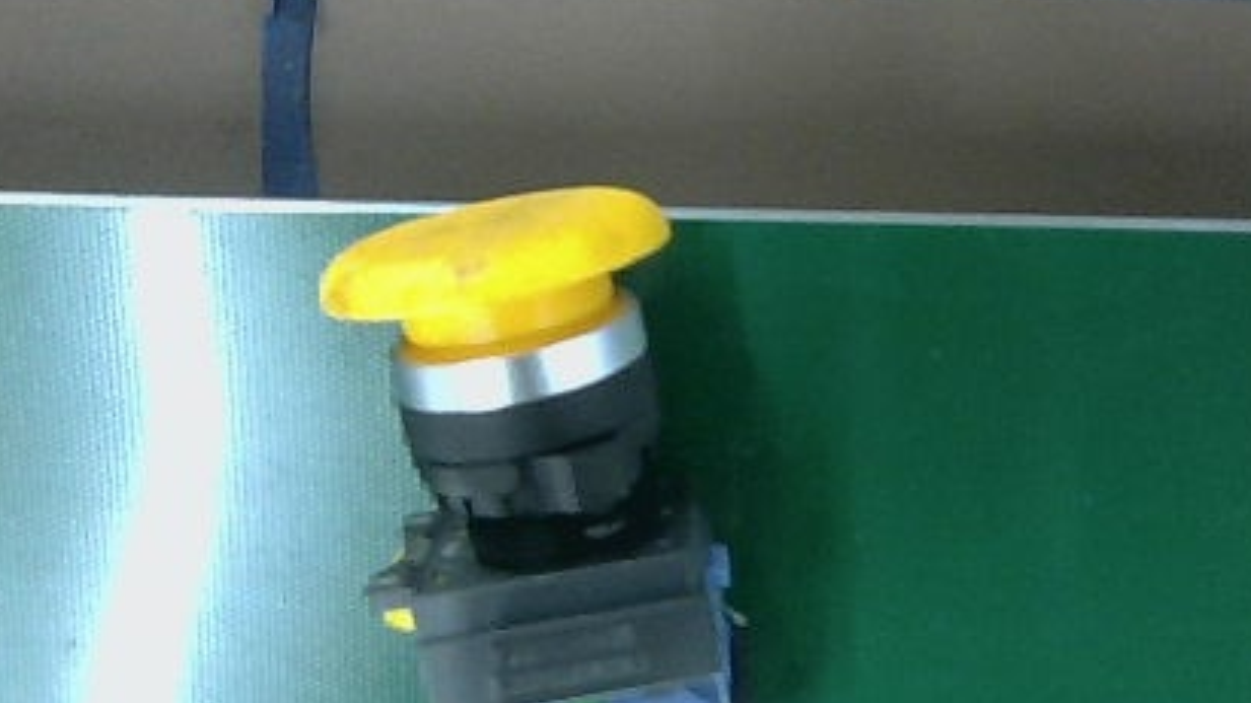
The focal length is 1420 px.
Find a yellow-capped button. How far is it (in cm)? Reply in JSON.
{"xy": [503, 275], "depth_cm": 15.4}
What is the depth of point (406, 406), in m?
0.160
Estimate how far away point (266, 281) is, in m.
0.183
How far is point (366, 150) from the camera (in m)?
0.249
